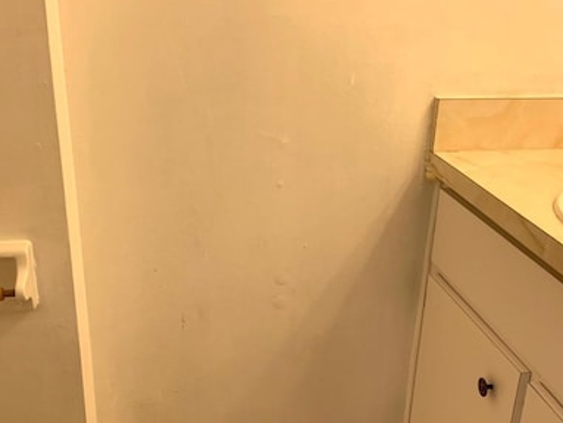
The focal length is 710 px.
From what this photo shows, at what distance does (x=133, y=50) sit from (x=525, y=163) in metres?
0.79

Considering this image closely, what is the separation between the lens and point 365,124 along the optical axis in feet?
4.83

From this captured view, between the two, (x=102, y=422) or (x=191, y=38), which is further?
(x=102, y=422)

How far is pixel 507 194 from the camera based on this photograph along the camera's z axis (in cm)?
124

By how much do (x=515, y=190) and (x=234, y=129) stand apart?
21.2 inches

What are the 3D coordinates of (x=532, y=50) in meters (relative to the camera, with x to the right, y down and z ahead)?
(0.49, -0.32, 1.47)

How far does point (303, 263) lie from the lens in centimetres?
156

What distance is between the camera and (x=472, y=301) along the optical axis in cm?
136

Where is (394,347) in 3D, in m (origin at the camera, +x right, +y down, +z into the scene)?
(0.27, 0.32, 1.68)

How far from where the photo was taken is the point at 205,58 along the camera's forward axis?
137 centimetres

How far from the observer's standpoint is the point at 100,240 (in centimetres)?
146

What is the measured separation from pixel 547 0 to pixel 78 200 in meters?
0.99

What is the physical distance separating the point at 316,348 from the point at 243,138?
53 cm

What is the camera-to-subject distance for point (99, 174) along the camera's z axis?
55.4 inches

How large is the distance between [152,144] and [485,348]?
2.43 ft

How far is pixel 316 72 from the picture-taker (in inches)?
55.8

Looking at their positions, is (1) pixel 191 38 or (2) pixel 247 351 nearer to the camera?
(1) pixel 191 38

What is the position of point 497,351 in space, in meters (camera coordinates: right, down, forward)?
(0.37, 0.24, 1.25)

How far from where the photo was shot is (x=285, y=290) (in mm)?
1574

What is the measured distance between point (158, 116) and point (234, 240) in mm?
310
